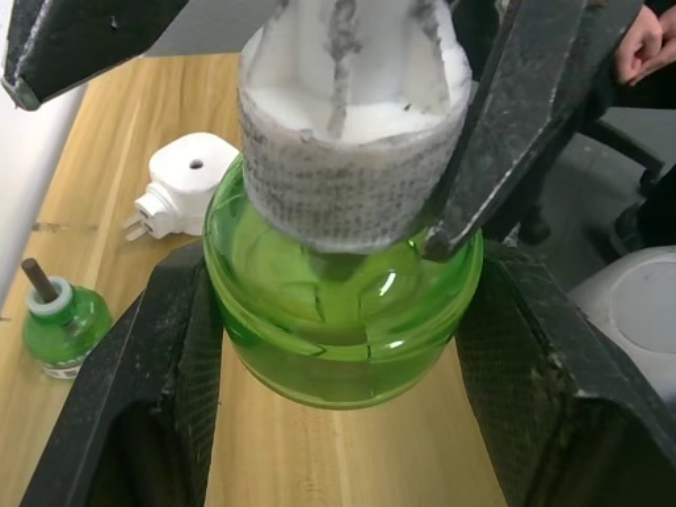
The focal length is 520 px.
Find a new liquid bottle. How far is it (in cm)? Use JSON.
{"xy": [340, 318], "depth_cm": 6.7}
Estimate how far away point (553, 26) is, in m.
0.06
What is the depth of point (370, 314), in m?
0.07
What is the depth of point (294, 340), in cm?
6.8
